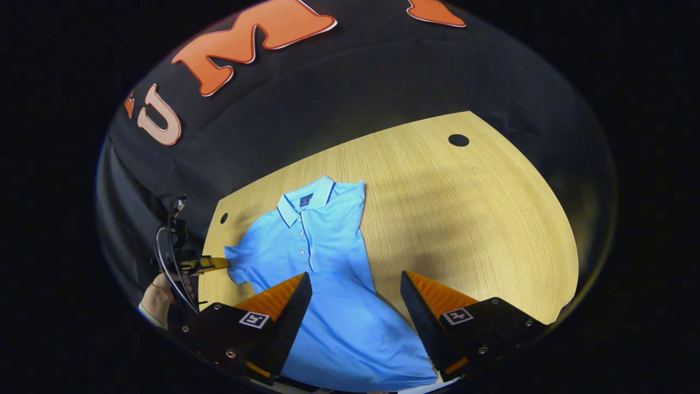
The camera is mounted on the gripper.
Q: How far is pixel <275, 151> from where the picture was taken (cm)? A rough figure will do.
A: 51
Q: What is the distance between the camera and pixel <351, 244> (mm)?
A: 302
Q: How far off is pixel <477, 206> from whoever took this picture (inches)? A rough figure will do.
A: 10
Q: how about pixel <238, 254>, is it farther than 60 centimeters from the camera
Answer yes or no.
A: No.
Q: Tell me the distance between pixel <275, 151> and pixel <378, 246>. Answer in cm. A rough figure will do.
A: 45
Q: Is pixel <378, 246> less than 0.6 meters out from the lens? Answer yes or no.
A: Yes.
